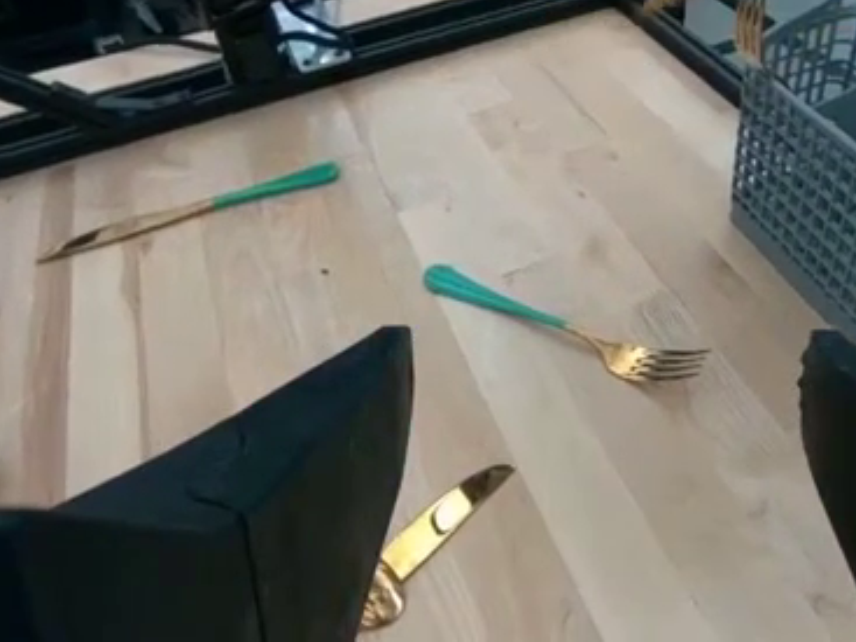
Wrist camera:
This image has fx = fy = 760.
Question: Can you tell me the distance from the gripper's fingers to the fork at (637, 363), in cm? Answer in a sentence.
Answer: That's about 35 cm.

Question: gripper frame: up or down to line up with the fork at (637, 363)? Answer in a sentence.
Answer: Move the gripper down.

